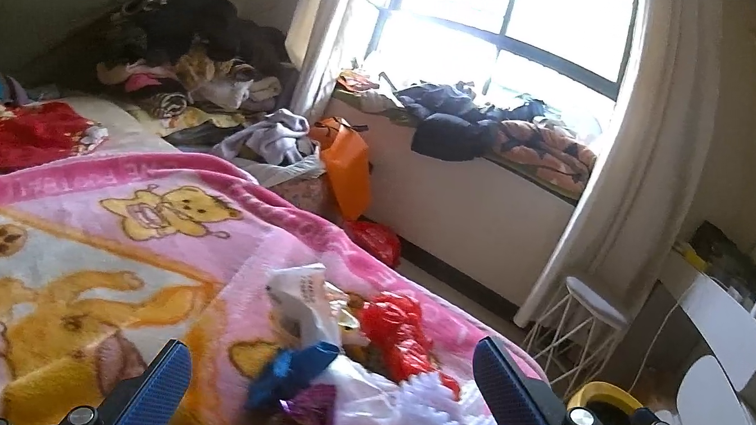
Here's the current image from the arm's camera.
- longest extent of the orange bag at <344, 150>: 0.497 metres
- camera-nearest of the orange bag at <344, 150> and the pink blanket at <41, 249>: The pink blanket
